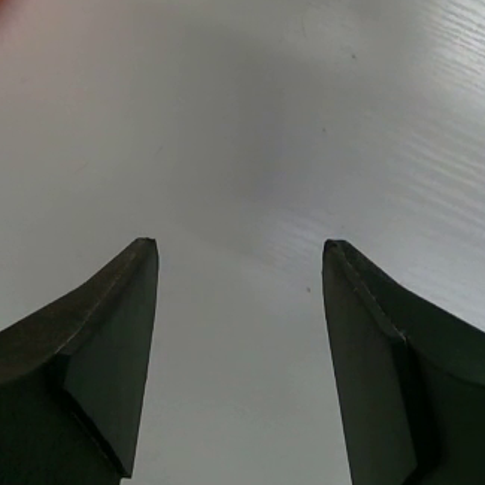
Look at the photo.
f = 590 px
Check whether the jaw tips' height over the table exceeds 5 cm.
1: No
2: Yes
2
